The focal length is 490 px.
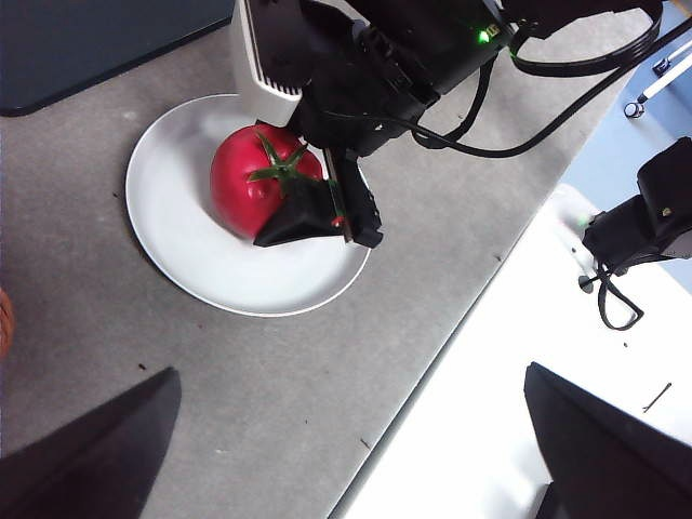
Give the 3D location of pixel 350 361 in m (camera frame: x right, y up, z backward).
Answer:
(-0.002, -0.077, -0.371)

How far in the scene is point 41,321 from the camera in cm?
29.9

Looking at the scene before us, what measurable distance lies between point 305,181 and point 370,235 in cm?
5.8

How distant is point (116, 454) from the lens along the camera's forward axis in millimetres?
95

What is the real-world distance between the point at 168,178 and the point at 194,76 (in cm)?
10.6

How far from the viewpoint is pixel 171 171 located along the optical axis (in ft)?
1.194

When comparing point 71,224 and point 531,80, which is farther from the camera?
point 531,80

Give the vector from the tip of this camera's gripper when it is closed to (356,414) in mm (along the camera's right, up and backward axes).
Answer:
(1, -83, -234)

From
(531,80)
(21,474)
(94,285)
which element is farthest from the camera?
(531,80)

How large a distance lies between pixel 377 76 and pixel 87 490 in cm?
23.0

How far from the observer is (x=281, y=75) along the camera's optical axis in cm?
25.1

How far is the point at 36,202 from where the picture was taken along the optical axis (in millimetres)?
323

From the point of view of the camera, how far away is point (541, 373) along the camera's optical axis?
11.3 cm

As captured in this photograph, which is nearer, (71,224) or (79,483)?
(79,483)

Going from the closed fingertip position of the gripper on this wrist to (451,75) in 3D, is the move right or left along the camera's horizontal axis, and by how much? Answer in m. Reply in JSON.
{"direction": "right", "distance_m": 0.049}

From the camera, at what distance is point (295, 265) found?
0.378 meters

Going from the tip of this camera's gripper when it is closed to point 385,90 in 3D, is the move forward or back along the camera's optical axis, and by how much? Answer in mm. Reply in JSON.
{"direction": "forward", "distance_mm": 142}

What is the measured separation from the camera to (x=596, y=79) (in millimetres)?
670

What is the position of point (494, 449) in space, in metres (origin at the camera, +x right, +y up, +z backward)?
(0.111, -0.150, -0.391)

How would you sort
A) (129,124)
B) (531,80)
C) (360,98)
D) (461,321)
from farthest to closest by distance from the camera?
(531,80) > (461,321) > (129,124) > (360,98)

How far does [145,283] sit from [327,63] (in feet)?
0.618

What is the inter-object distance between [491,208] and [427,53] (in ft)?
0.899

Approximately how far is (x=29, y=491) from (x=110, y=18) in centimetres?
41.6

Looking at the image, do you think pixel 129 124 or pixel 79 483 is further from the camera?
pixel 129 124

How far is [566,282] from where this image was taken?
49.4cm

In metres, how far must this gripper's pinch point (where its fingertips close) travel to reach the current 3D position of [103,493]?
0.059

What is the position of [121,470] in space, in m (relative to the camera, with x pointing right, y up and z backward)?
(-0.045, -0.041, -0.096)
